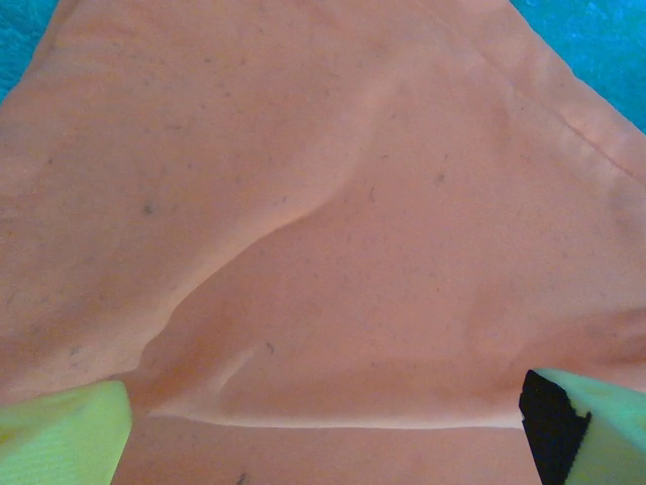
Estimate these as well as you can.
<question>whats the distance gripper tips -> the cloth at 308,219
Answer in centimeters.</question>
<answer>9.8</answer>
